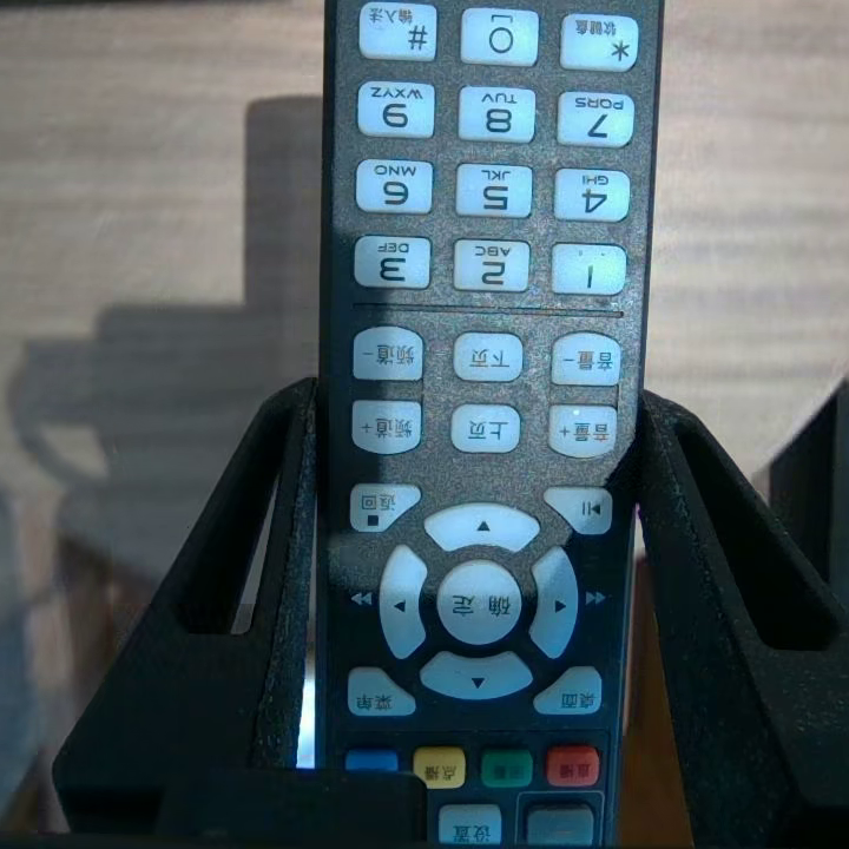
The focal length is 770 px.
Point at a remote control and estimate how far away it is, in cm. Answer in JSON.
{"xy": [491, 98], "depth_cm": 10.5}
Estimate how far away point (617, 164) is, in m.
0.105
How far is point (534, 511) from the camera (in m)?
0.108
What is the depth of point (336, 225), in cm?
10.5
